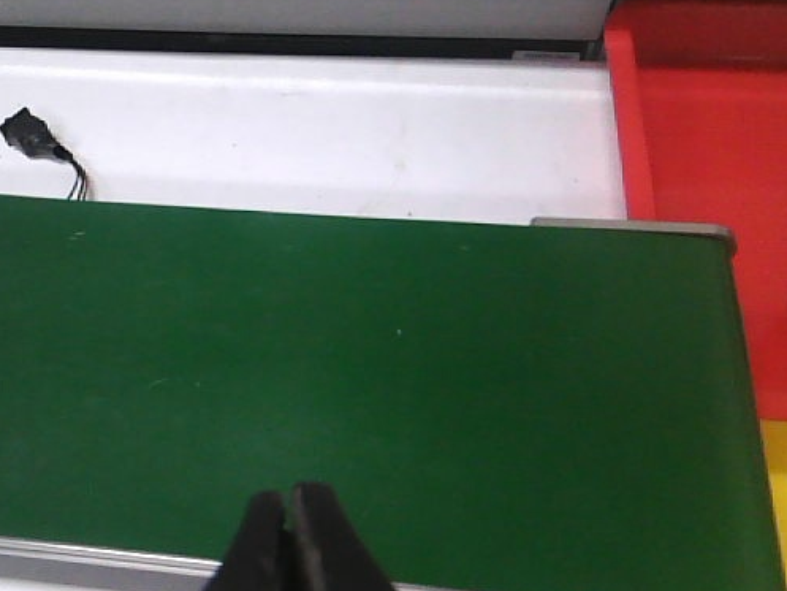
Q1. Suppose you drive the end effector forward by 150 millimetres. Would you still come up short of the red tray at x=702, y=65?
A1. Yes.

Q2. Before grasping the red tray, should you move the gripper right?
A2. Yes.

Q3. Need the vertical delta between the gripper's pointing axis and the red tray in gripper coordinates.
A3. Up: 58 millimetres.

